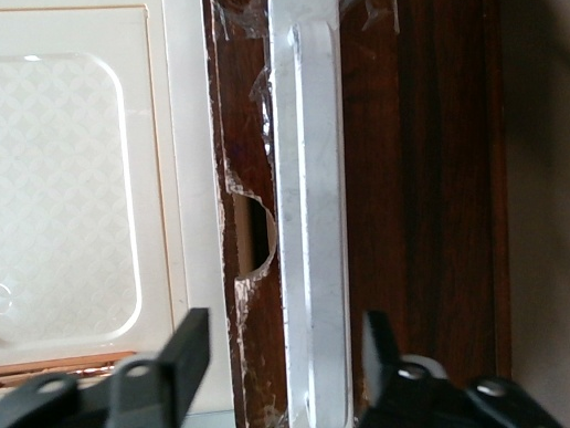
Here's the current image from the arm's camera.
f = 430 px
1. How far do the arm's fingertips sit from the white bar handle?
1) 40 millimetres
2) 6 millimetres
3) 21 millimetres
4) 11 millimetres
1) 40 millimetres
